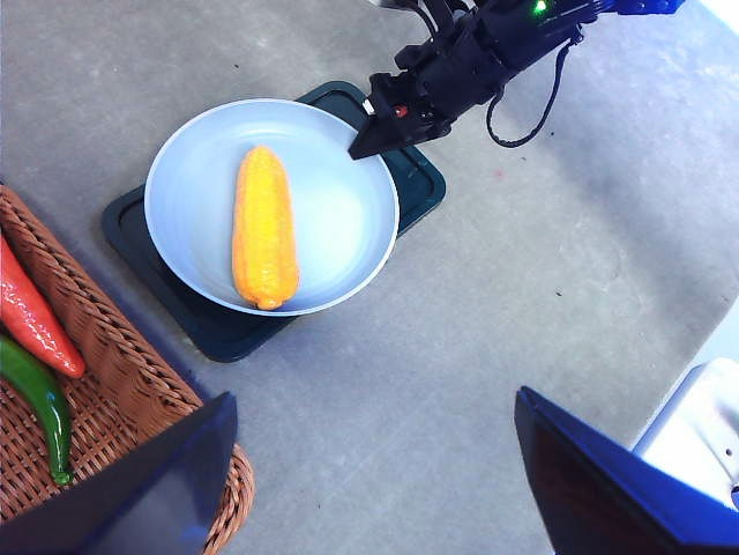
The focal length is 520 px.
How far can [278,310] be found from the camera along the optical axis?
1.304 feet

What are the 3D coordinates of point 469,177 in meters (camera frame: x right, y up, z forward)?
(0.091, 0.101, 0.525)

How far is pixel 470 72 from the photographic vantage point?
387 millimetres

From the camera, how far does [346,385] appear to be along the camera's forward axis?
1.355 feet

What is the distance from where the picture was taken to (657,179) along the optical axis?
58.0cm

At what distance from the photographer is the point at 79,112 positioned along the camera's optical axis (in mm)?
458

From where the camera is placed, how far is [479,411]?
1.406 ft

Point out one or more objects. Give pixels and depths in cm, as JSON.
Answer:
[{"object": "brown wicker basket", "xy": [127, 370], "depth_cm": 33.2}, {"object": "red-orange carrot", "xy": [36, 311], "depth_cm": 34.2}, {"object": "white box", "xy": [704, 429], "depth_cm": 46.5}, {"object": "black tray", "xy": [420, 184], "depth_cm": 50.5}, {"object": "green chili", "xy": [40, 405], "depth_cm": 33.1}, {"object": "blue plate", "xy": [195, 172], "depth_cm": 44.1}]

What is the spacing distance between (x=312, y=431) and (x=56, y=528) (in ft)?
1.090

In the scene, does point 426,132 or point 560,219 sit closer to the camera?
point 426,132

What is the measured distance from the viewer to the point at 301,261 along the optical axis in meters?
0.440

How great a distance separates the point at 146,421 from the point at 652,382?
0.420m

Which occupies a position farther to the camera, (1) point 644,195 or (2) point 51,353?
(1) point 644,195

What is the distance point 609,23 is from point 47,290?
2.279 ft

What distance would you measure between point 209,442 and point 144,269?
1.114 feet

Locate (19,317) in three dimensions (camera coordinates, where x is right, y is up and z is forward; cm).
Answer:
(-23.0, -2.5, 33.8)

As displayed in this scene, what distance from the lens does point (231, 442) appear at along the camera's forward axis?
12.0 centimetres

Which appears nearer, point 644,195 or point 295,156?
point 295,156
